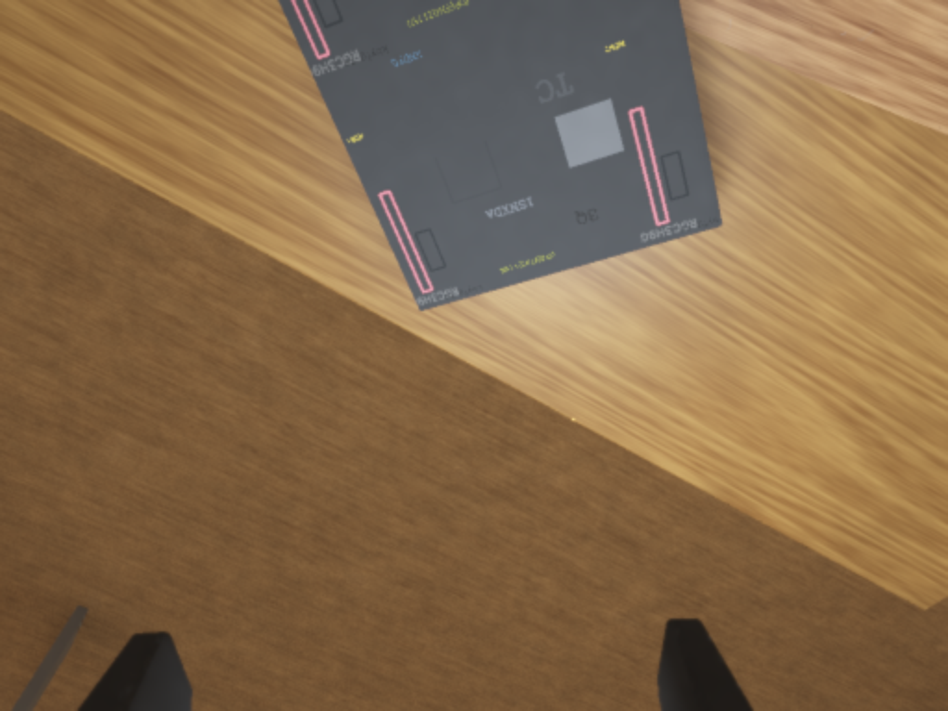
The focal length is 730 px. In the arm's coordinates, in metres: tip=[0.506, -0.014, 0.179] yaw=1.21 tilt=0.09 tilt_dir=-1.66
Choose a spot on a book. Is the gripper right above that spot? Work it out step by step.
Book: at (513, 130)
Where the gripper would land: (503, 124)
Offset right in the image ≈ 0.005 m
Offset up in the image ≈ -0.002 m
Image right, in the arm's axes = (cos(yaw), sin(yaw)) = (cos(1.21), sin(1.21)) = (0.353, 0.936)
Image up, in the arm's axes = (-sin(yaw), cos(yaw)) = (-0.936, 0.353)
Move = offset right · image right + offset up · image up = 0.005 · (0.353, 0.936) + (-0.002) · (-0.936, 0.353) = (0.004, 0.004) m
Target = tip + move = (0.506, -0.014) + (0.004, 0.004) = (0.510, -0.010) m
Length of the move = √(0.004² + 0.004²) = 0.006 m
Lined up (within 0.02 m)? 0.006 < 0.02, so yes
